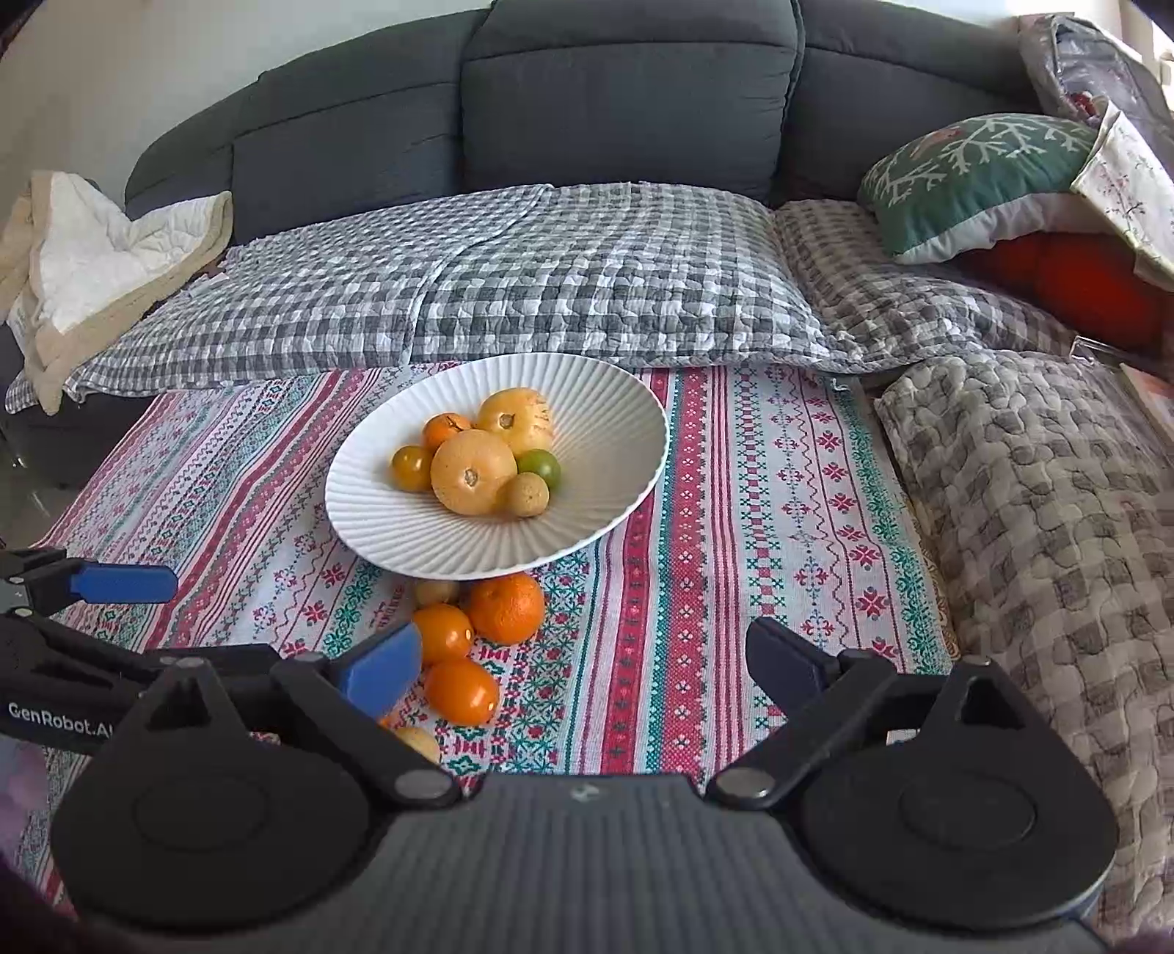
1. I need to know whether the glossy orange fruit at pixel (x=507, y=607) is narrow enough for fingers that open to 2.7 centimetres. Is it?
Nope.
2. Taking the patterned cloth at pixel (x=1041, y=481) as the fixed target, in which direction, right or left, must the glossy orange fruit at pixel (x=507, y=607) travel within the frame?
Right.
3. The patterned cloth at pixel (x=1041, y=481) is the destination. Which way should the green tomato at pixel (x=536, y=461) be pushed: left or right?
Right.
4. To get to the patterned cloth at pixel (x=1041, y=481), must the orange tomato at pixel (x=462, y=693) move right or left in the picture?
Right.
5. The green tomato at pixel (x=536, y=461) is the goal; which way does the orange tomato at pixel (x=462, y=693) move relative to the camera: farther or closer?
Farther.
